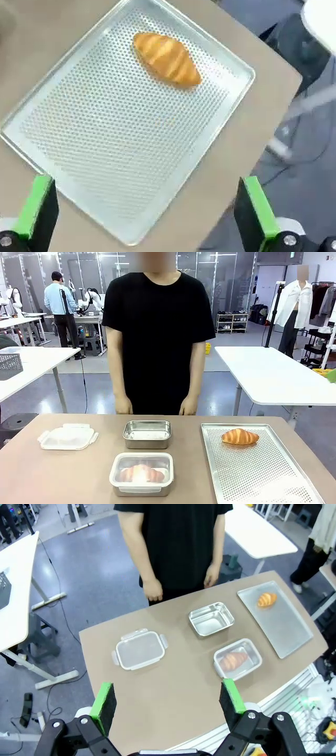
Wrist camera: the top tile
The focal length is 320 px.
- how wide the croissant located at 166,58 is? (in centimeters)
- 8.4 centimeters
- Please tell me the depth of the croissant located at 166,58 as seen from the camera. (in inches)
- 22.0 inches
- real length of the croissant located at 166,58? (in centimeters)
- 13.7 centimeters
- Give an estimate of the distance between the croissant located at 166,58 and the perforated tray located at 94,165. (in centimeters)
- 22.2 centimeters
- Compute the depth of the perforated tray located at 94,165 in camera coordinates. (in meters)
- 0.528 meters
